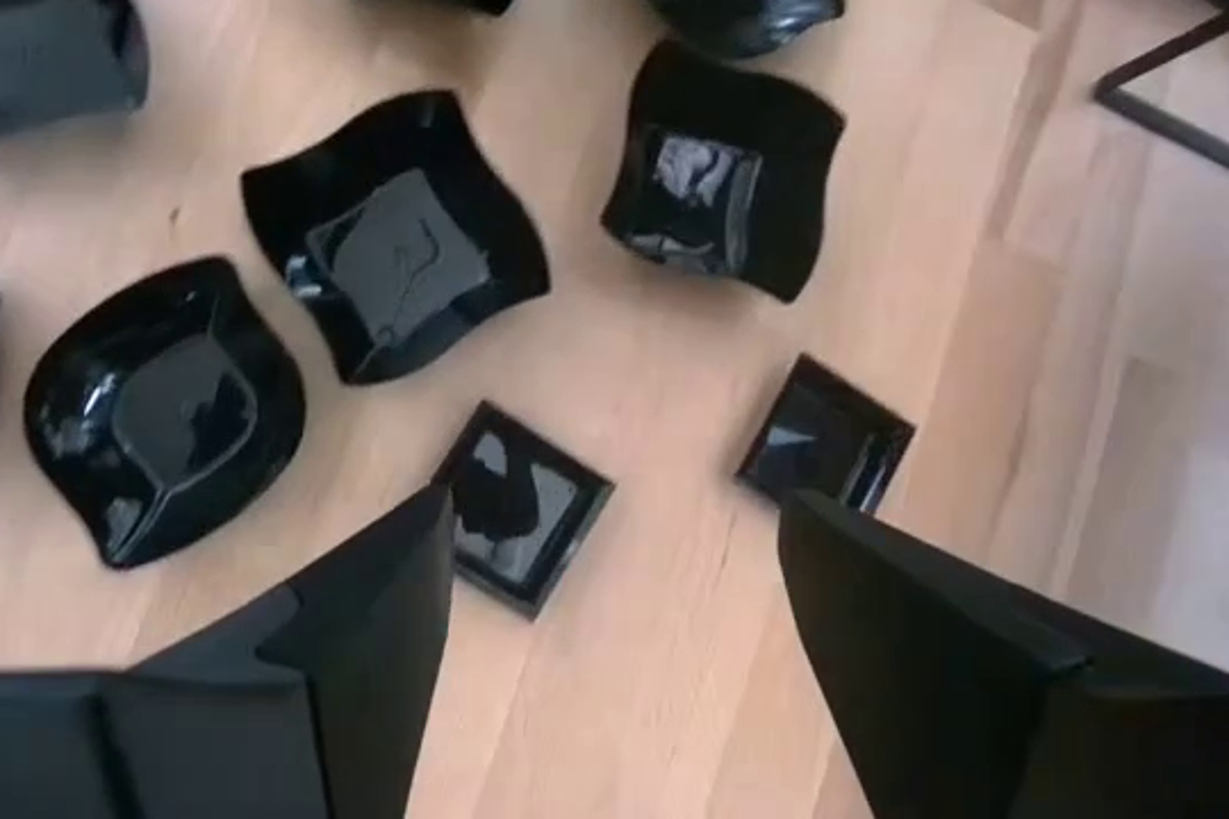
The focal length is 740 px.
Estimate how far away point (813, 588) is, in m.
0.09
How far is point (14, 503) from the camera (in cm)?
26.4
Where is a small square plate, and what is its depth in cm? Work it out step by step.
Position in the image: (531, 497)
Opposite edges: (440, 467), (575, 551)
Size in the image = sqrt((575 - 440)**2 + (551 - 467)**2) = 159 px
Actual size ~ 6.3 cm
Depth = focal length * actual size / size in the image = 740 * 6.3 / 159 = 29.3 cm
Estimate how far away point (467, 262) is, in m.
0.30
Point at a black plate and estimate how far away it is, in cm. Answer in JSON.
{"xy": [390, 224], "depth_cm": 29.5}
